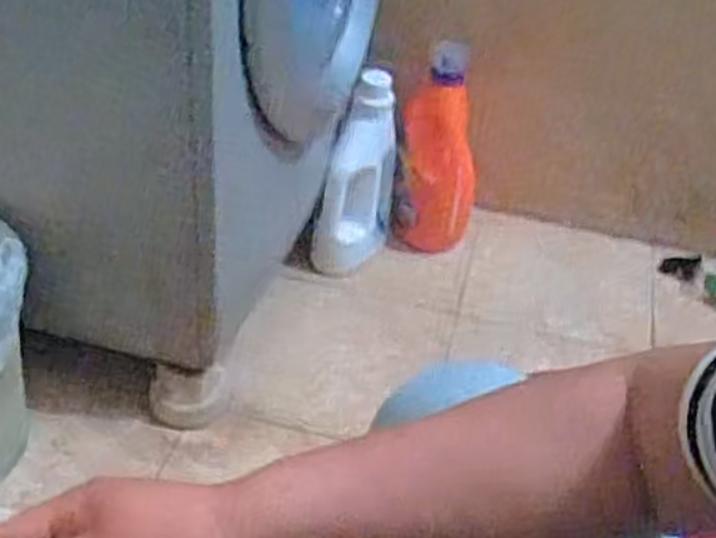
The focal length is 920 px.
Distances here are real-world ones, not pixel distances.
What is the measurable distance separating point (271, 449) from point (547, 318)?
0.509 metres

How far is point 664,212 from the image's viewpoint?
1.538 meters

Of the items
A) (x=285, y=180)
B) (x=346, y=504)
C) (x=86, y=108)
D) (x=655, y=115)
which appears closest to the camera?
(x=346, y=504)

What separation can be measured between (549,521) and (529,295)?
0.996 meters

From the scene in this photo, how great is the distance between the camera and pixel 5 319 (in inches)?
38.04

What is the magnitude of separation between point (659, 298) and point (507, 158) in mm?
332

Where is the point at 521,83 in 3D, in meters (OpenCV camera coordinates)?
(0.261, -0.296, 1.457)

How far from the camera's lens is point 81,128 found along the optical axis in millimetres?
1123

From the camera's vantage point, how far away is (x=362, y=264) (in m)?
1.448

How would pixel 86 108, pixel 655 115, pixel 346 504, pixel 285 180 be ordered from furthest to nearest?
pixel 655 115
pixel 285 180
pixel 86 108
pixel 346 504

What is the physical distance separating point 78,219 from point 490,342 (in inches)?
24.96

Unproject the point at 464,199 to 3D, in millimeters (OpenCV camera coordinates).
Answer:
(176, -115, 1520)

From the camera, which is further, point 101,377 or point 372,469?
point 101,377

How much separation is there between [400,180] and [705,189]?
20.35 inches

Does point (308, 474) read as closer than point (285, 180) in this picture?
Yes

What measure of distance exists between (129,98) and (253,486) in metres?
0.706

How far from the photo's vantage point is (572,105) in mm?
1479

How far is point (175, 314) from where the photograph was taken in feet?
3.898

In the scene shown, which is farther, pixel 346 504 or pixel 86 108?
pixel 86 108

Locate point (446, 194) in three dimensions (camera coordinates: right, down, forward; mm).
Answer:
(146, -122, 1503)

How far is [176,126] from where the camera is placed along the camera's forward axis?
1092 millimetres

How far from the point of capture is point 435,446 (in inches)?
19.00

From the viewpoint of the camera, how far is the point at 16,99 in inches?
42.94
